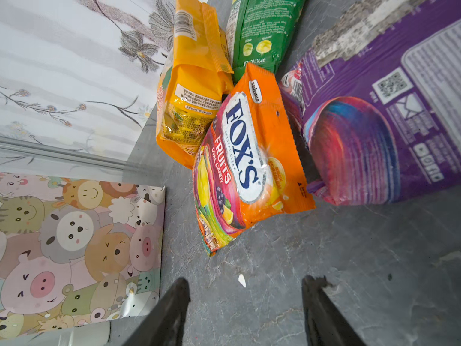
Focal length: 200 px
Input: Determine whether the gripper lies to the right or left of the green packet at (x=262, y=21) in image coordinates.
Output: left
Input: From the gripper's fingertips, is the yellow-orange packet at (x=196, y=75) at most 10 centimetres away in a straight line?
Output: nope
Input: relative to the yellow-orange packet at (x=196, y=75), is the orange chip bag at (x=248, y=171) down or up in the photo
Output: down
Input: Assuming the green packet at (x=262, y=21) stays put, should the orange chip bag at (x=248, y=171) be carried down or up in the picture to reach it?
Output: up
